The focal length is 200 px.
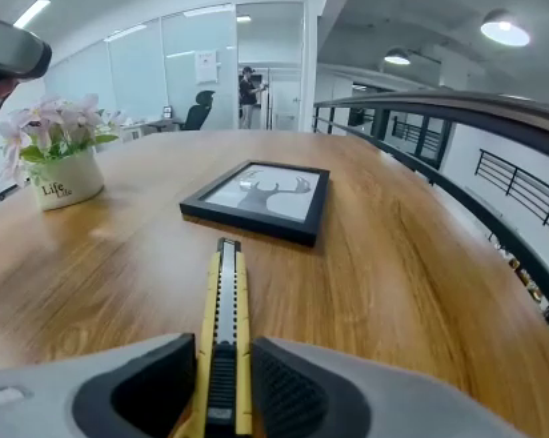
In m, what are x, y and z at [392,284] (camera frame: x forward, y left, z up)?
(0.157, -0.098, -0.050)

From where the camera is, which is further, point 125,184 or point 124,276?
point 125,184

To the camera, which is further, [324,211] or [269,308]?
[324,211]

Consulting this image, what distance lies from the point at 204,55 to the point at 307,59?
140.3cm

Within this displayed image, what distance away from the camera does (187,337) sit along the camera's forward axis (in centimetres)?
8.3

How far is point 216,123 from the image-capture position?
2819mm

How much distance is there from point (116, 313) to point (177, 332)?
49 millimetres

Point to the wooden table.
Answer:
(416, 274)

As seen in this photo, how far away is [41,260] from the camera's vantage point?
115 mm

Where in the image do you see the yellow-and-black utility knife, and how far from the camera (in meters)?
[225,300], 0.118 meters

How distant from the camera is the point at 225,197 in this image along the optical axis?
9.41 inches

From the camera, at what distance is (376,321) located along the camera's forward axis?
126 millimetres

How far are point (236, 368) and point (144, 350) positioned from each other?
5.1 cm

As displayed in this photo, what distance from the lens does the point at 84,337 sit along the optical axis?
0.08 metres

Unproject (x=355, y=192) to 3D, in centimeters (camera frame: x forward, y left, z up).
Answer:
(30.9, -12.2, 4.0)

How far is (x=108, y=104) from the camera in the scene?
2.57m

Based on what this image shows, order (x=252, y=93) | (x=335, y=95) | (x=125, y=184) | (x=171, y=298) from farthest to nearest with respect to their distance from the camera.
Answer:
(x=335, y=95) → (x=252, y=93) → (x=125, y=184) → (x=171, y=298)

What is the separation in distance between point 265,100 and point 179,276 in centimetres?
478.8

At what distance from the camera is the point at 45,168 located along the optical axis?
0.17 meters
